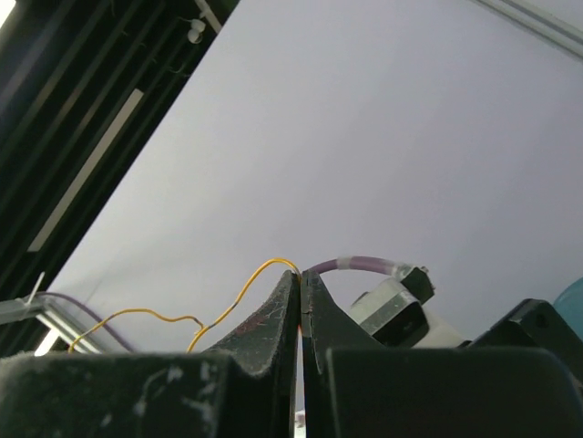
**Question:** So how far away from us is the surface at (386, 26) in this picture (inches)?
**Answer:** approximately 30.2 inches

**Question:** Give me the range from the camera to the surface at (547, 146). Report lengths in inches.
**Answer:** approximately 27.5 inches

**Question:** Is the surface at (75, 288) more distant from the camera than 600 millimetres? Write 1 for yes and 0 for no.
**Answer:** 1

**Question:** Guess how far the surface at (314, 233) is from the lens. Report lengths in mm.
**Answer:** approximately 775 millimetres

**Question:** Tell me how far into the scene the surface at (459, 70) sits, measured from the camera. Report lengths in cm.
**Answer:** approximately 73.5 centimetres

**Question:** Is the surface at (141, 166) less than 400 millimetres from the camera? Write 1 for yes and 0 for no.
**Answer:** 0

